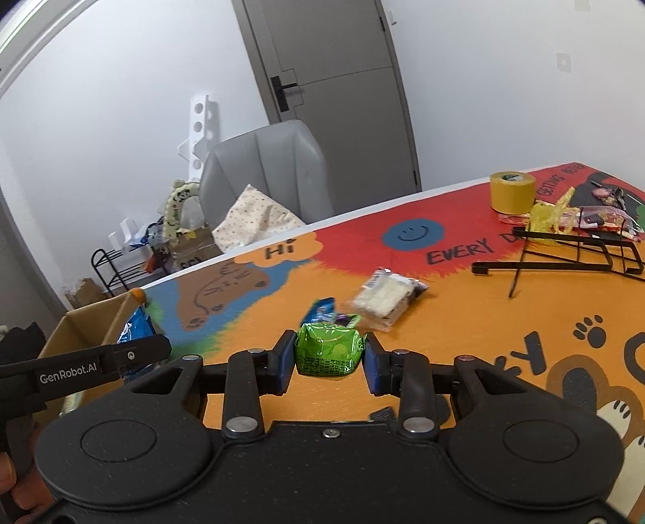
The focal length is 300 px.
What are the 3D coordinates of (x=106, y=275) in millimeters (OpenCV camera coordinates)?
(-1873, 76, 2016)

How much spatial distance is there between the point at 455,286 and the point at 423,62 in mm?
1467

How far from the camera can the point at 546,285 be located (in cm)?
28.1

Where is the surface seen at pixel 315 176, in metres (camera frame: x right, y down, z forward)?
(-0.049, -0.290, 0.945)

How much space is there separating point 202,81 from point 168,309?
5.504 feet

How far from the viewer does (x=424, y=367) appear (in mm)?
88

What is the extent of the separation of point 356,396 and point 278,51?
189.5cm

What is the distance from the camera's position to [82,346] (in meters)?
0.33

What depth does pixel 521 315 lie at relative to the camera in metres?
0.26

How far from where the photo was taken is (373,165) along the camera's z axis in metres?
1.94

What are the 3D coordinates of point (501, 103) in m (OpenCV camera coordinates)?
(0.605, -0.580, 0.833)

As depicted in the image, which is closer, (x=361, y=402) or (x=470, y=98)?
(x=361, y=402)

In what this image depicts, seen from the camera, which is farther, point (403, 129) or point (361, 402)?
point (403, 129)

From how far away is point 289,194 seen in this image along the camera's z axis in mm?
1045

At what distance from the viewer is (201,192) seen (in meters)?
0.98

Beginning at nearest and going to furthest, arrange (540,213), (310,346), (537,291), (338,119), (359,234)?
(310,346) < (537,291) < (540,213) < (359,234) < (338,119)

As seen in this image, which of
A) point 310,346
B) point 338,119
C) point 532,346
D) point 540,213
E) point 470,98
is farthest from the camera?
point 338,119

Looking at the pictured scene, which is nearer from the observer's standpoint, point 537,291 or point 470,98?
point 537,291

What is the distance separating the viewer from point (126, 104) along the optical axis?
1.44m

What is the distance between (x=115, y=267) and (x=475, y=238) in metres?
2.57

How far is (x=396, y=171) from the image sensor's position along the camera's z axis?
6.492 feet

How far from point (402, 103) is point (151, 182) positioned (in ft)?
5.76

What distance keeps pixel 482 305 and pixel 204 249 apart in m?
1.71
